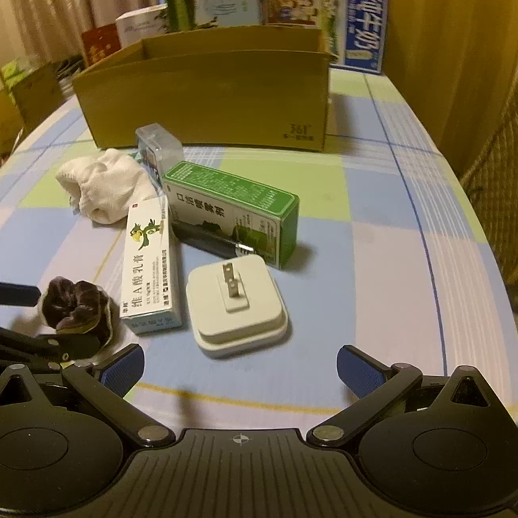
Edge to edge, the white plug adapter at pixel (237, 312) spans 0.061 meters.
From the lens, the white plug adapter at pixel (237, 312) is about 0.192 meters away.
